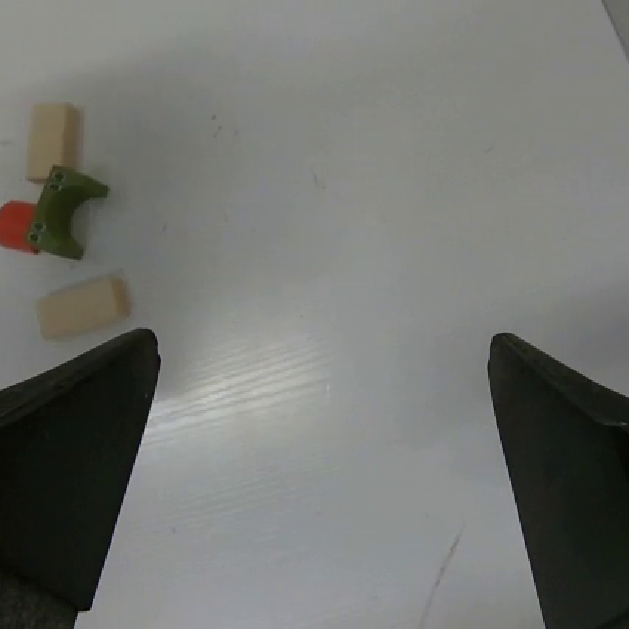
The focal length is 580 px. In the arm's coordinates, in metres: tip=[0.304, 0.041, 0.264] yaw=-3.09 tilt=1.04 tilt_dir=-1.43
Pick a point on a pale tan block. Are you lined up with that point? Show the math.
Pale tan block: pixel (85, 307)
Going straight down, the gripper lands at: (389, 358)
Error right in the picture: about -0.213 m
Error up in the picture: about 0.034 m
Picture right, in the arm's axes = (cos(yaw), sin(yaw)) = (cos(-3.09), sin(-3.09)) = (-0.999, -0.052)
Picture up, in the arm's axes = (-sin(yaw), cos(yaw)) = (0.052, -0.999)
Move = error right * picture right + error up * picture up = -0.213 * (-0.999, -0.052) + 0.034 * (0.052, -0.999) = (0.215, -0.023) m
Target = tip + move = (0.304, 0.041) + (0.215, -0.023) = (0.519, 0.018) m
Length of the move = sqrt(0.215^2 + (-0.023)^2) = 0.216 m
Lined up (within 0.02 m)? 0.216 >= 0.02, so no
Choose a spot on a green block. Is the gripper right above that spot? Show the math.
Green block: pixel (68, 188)
Going straight down, the gripper lands at: (389, 358)
Error right in the picture: about -0.222 m
Error up in the picture: about 0.117 m
Picture right, in the arm's axes = (cos(yaw), sin(yaw)) = (cos(-3.09), sin(-3.09)) = (-0.999, -0.052)
Picture up, in the arm's axes = (-sin(yaw), cos(yaw)) = (0.052, -0.999)
Move = error right * picture right + error up * picture up = -0.222 * (-0.999, -0.052) + 0.117 * (0.052, -0.999) = (0.228, -0.105) m
Target = tip + move = (0.304, 0.041) + (0.228, -0.105) = (0.532, -0.064) m
Length of the move = sqrt(0.228^2 + (-0.105)^2) = 0.251 m
Lined up (within 0.02 m)? 0.251 >= 0.02, so no
